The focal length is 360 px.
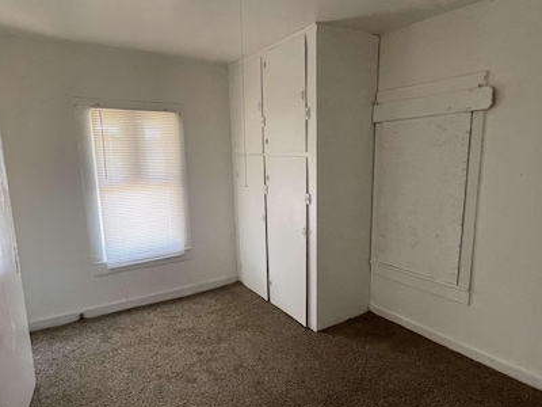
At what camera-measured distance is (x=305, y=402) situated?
2.13 metres

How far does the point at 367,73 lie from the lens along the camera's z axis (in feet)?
9.52

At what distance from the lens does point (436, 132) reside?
2.51 meters

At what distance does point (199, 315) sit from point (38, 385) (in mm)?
1272

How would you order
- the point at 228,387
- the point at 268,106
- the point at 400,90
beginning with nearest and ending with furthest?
the point at 228,387, the point at 400,90, the point at 268,106

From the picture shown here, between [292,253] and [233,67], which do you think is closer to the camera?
[292,253]

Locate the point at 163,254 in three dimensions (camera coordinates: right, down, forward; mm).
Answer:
(-1058, 520, 3735)

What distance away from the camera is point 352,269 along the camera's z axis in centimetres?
308

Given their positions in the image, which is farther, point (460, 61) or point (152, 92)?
point (152, 92)

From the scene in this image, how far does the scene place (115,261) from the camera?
353 centimetres

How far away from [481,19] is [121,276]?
3580 millimetres

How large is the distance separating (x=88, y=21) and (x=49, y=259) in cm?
194

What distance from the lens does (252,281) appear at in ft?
12.8

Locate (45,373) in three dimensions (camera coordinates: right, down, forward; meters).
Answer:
(-1.53, 1.18, 2.60)

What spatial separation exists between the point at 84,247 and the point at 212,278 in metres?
1.28

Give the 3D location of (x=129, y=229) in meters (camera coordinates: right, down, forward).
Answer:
(-1.31, 0.26, 3.55)

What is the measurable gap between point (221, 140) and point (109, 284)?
178 centimetres

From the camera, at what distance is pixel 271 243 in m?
3.46

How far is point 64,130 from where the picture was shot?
3.22 m

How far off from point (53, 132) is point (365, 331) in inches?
120

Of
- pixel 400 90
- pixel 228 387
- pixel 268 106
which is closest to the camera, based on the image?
pixel 228 387

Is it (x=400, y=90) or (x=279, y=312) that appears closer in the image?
(x=400, y=90)

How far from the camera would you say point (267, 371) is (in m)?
2.47
